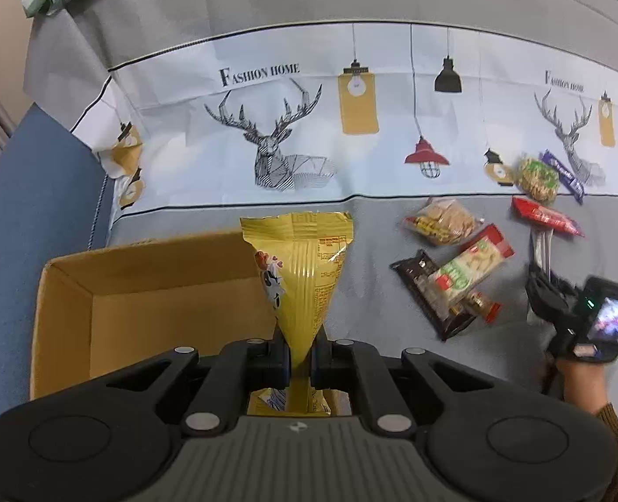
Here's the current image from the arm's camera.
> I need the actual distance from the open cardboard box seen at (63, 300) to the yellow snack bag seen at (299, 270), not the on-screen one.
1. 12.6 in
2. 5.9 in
1
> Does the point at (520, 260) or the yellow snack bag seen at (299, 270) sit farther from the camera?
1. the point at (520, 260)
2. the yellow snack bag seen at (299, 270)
1
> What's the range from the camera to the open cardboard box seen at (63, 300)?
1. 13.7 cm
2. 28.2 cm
2
